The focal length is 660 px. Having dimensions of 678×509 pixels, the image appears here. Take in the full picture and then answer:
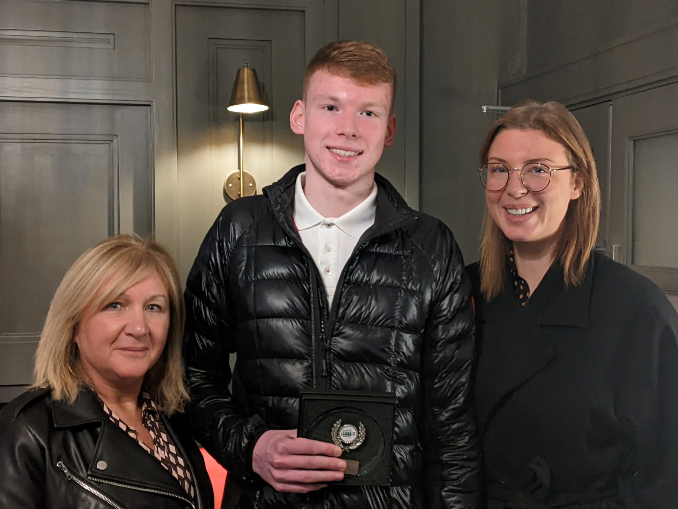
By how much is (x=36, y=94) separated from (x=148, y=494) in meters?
2.36

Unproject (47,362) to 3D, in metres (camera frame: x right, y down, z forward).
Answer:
(-0.63, 0.23, 1.43)

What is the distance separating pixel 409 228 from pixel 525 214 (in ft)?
0.89

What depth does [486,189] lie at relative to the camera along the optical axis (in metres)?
1.46

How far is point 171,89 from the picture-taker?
3158 millimetres

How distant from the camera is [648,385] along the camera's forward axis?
1226mm

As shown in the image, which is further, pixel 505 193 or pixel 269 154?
pixel 269 154

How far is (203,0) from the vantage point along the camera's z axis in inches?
125

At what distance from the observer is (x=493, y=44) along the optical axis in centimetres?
162

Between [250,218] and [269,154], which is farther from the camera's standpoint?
[269,154]

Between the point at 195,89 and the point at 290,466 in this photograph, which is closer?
the point at 290,466

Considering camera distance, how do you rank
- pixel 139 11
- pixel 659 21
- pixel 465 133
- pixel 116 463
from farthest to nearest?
pixel 139 11
pixel 465 133
pixel 116 463
pixel 659 21

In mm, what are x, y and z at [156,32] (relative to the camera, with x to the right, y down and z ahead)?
(-871, -1057, 3138)

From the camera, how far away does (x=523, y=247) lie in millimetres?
1408

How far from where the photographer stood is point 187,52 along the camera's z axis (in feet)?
10.4

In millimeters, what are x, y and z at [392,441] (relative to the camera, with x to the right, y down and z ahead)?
(103, 361, 1267)

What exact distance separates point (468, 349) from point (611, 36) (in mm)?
708

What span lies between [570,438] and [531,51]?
0.85 m

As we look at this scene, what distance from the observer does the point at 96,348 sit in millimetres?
1444

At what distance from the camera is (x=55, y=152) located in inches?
126

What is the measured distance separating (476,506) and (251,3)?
8.49 ft

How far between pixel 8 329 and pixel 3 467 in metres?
2.16

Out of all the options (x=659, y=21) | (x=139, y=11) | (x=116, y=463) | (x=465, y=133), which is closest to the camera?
(x=659, y=21)
